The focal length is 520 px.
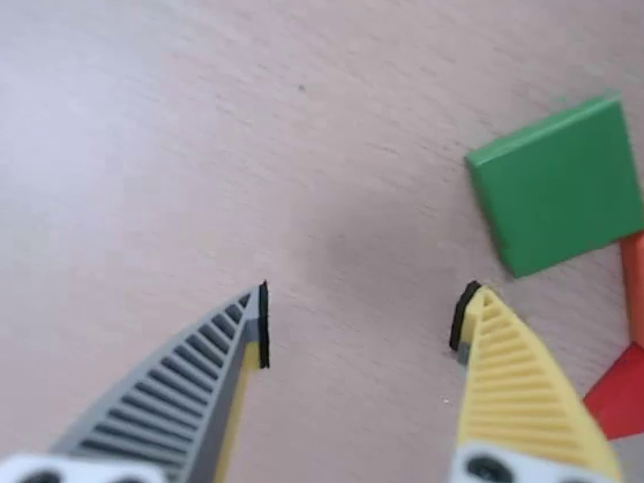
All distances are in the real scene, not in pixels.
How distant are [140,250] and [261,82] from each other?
2.26 inches

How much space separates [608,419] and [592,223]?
0.064 meters

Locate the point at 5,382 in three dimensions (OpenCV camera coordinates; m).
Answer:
(-0.099, 0.044, 0.161)

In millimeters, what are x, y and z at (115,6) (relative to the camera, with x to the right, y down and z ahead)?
(-48, -54, 118)

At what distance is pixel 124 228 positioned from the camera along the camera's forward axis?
141 mm

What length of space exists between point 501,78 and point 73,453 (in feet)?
0.388

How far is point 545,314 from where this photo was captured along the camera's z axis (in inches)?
6.16

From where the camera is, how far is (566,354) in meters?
0.162

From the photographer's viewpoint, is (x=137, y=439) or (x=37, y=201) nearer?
(x=137, y=439)

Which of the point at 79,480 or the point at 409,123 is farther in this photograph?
the point at 409,123

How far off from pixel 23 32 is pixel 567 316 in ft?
0.532

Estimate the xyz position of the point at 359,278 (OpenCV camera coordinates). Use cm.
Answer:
(1.1, 1.0, 14.9)

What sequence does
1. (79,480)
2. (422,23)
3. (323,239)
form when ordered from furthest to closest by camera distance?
(323,239), (422,23), (79,480)

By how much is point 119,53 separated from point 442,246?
0.317 feet

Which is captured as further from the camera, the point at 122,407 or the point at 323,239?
the point at 323,239

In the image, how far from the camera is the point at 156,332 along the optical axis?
15.5 cm

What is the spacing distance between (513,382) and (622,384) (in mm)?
82

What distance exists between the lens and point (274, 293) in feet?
0.494

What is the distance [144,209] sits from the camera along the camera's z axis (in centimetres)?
13.9

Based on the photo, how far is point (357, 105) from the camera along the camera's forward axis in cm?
12.9

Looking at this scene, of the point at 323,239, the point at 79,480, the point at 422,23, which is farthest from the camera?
the point at 323,239

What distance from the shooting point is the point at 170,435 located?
0.082 metres

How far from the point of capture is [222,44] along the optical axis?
122 mm
